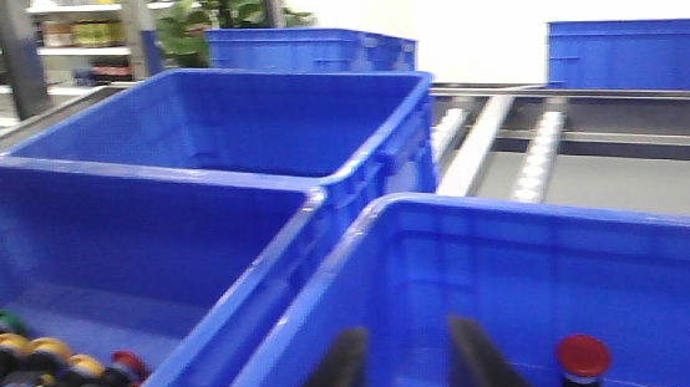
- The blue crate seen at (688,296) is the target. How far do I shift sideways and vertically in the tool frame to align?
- To line the gripper up with the blue crate seen at (688,296) in its own frame, it should move 20.8cm right and 14.8cm down.
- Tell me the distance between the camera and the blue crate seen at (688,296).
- The blue crate seen at (688,296) sits about 44.2cm away.
